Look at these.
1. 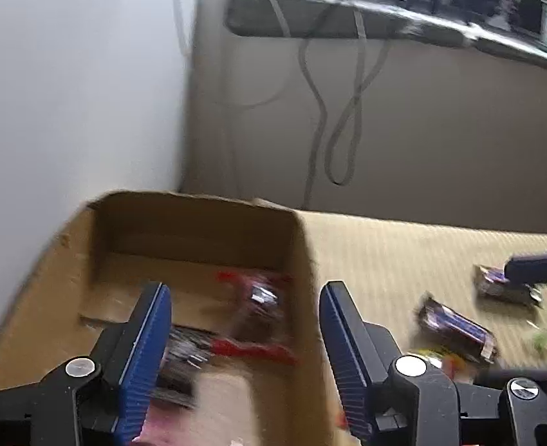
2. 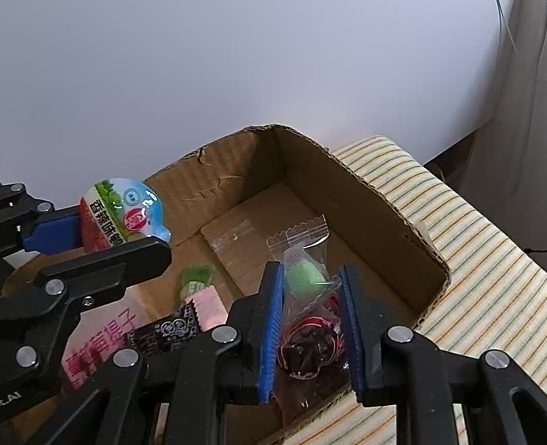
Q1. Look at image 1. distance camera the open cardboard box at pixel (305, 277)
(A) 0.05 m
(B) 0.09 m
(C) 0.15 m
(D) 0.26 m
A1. D

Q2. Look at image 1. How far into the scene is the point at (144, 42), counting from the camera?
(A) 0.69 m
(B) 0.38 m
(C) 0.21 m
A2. B

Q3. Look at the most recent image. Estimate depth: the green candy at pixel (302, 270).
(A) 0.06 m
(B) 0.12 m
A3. B

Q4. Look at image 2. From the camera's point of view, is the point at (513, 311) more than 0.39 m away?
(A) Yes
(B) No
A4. B

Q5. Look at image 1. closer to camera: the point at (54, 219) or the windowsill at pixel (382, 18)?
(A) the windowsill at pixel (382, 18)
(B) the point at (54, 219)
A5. B

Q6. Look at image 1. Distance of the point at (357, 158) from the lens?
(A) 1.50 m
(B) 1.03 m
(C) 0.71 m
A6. C

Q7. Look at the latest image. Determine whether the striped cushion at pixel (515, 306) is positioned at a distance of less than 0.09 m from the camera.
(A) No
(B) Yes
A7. A

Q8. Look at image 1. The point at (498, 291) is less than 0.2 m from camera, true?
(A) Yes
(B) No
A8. B

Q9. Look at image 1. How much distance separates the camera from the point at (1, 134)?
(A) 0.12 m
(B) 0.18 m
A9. B

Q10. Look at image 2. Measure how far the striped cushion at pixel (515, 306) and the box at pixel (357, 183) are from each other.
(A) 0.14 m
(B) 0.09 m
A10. A

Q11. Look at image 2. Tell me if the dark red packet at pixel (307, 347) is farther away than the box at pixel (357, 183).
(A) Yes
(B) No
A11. B

